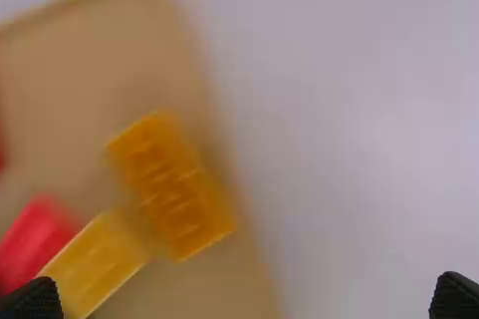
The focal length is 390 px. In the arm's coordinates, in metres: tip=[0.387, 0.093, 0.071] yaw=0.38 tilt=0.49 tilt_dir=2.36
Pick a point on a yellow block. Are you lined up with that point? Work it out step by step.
Yellow block: pixel (153, 160)
Where the gripper would land: (287, 222)
Offset right in the image: about -0.056 m
Offset up in the image: about 0.031 m
Image right, in the arm's axes = (cos(yaw), sin(yaw)) = (cos(0.38), sin(0.38)) = (0.929, 0.371)
Image up, in the arm's axes = (-sin(yaw), cos(yaw)) = (-0.371, 0.929)
Move = offset right * image right + offset up * image up = -0.056 * (0.929, 0.371) + 0.031 * (-0.371, 0.929) = (-0.064, 0.008) m
New position = tip + move = (0.387, 0.093) + (-0.064, 0.008) = (0.323, 0.101) m
Distance to move = sqrt((-0.064)^2 + 0.008^2) = 0.064 m
Lined up (within 0.02 m)? 0.064 >= 0.02, so no
